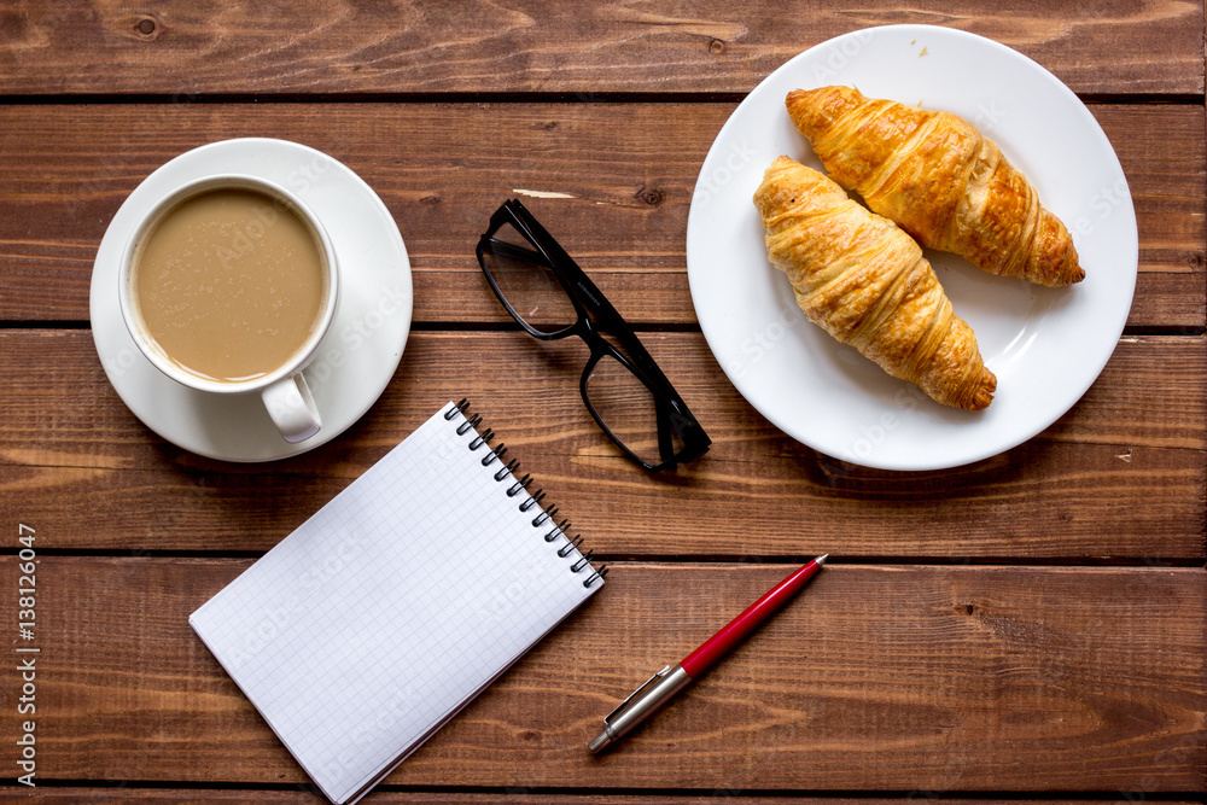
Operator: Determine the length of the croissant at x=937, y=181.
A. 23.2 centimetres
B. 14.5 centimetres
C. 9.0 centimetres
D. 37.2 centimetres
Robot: B
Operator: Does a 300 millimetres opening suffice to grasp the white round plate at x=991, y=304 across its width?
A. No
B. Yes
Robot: B
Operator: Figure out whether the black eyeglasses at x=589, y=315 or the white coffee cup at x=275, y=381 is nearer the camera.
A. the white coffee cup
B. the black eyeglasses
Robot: A
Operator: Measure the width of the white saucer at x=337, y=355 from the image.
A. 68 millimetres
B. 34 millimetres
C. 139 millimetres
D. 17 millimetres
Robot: C
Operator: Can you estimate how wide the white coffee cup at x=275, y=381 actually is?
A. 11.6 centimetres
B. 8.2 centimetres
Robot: B
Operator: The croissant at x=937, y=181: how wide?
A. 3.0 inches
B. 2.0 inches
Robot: B
